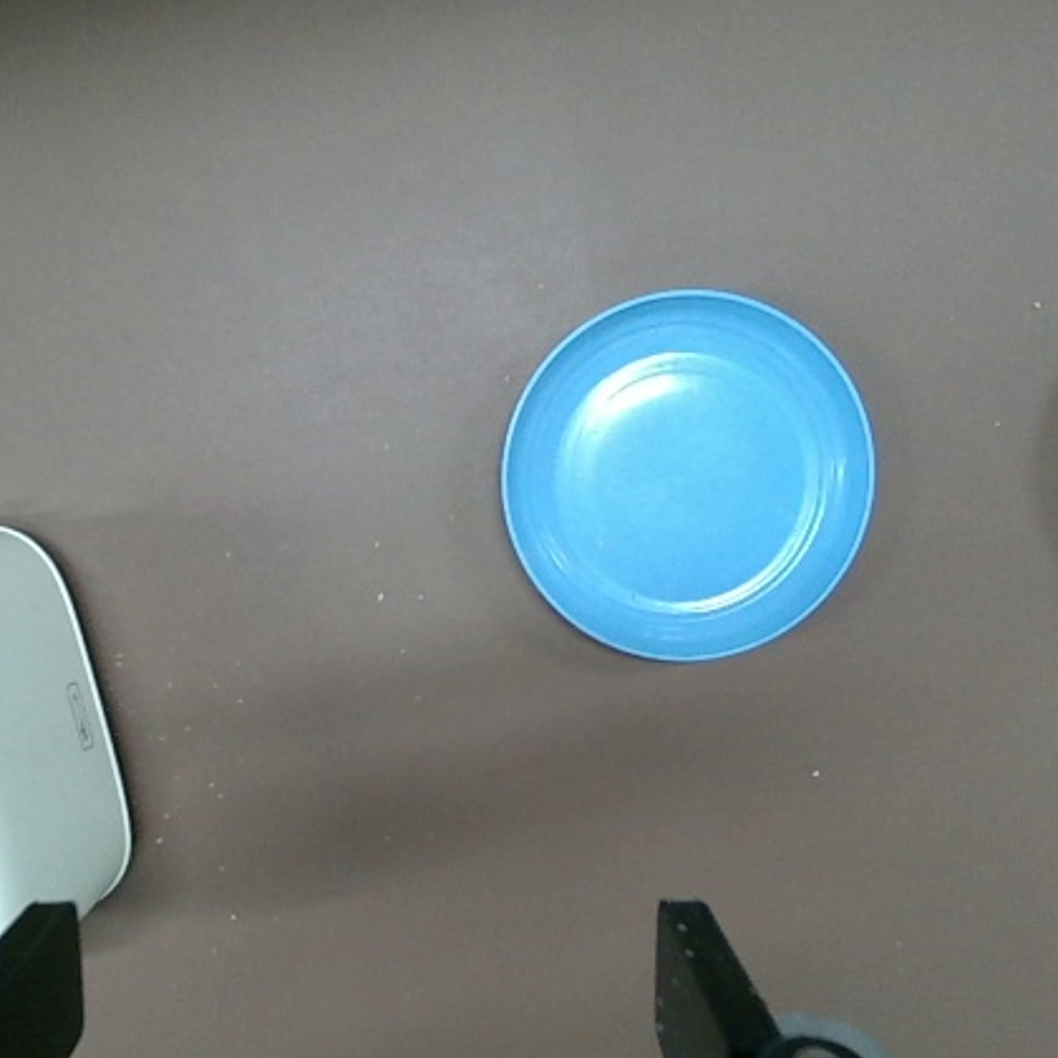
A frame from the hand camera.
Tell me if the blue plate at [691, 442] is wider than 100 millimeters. Yes
